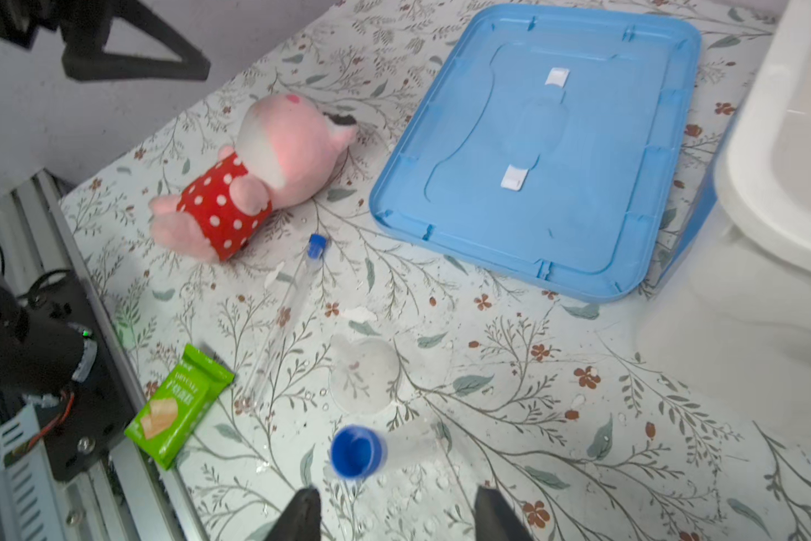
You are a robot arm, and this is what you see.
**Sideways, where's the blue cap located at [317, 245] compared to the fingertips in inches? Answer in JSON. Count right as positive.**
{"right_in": -3}

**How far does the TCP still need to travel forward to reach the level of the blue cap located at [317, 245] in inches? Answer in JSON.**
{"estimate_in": 11}

